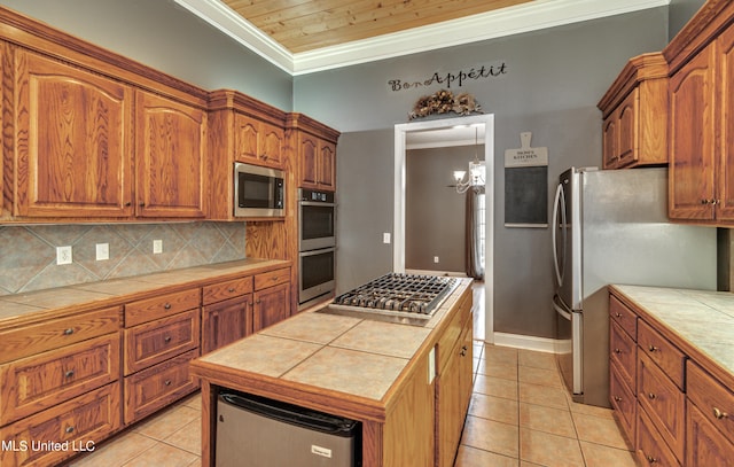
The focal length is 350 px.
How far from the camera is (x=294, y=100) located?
4.55 meters

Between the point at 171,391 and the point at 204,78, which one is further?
the point at 204,78

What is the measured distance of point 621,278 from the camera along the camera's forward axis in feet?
7.75

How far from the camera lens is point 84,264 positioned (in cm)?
233

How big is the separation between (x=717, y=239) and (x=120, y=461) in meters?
3.74

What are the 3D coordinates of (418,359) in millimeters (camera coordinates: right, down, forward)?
(162, 401, 1126)

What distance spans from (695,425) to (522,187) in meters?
2.51

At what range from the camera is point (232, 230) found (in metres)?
3.54

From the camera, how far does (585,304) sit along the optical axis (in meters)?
2.45

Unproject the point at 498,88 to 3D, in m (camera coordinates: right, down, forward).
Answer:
(1.34, -1.47, 3.60)

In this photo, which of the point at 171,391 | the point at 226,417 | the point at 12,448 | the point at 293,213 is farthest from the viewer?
the point at 293,213

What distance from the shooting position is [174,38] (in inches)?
118

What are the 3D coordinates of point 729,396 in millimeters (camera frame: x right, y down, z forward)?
(1134, 509, 1106)

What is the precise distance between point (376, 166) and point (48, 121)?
2.88 metres

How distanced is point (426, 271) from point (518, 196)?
14.6 feet

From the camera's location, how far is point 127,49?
262 centimetres

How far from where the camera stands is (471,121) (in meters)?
3.70

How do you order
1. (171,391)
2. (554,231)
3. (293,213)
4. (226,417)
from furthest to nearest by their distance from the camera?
(293,213)
(554,231)
(171,391)
(226,417)

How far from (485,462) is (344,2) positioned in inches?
148

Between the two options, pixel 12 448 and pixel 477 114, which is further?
pixel 477 114

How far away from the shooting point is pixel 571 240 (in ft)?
8.21

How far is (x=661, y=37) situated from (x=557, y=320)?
8.62 feet

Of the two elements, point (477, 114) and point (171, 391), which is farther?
point (477, 114)
